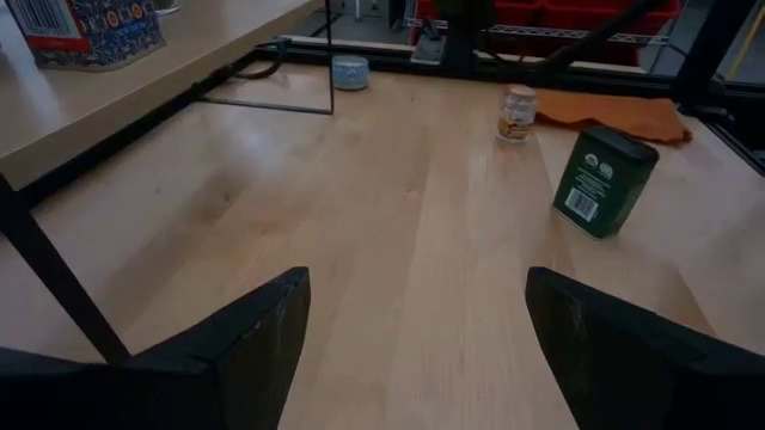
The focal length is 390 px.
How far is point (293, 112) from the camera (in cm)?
53.5
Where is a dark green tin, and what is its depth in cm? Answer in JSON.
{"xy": [612, 161], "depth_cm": 31.1}
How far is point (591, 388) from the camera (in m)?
0.079
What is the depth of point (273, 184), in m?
0.399
